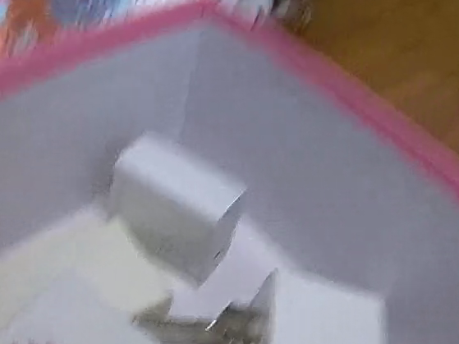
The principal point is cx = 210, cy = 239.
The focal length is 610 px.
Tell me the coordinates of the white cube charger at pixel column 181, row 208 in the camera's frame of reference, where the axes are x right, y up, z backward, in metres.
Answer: [-0.013, 0.017, -0.271]
